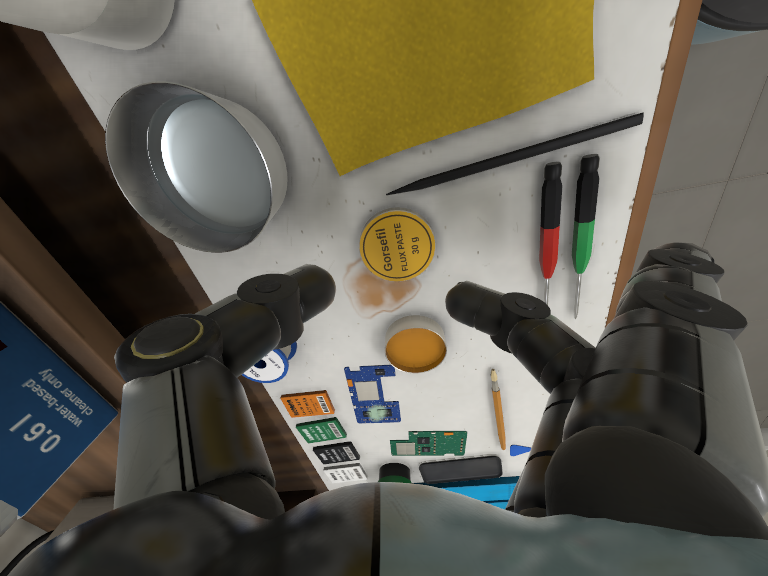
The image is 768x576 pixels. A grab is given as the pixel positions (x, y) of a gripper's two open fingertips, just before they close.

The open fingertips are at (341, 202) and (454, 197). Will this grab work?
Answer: No

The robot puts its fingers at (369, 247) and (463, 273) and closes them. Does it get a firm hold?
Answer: No

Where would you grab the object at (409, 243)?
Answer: [[346, 245], [449, 243]]

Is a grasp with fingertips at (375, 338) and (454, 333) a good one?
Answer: Yes

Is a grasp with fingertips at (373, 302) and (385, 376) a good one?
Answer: No

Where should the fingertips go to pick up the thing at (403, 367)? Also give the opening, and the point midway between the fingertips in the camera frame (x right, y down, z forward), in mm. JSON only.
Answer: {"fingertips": [[372, 344], [458, 338]], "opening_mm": 74, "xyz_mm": [27, 47, 249]}

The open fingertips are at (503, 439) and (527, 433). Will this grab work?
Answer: No

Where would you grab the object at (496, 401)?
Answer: [[483, 412], [511, 408]]

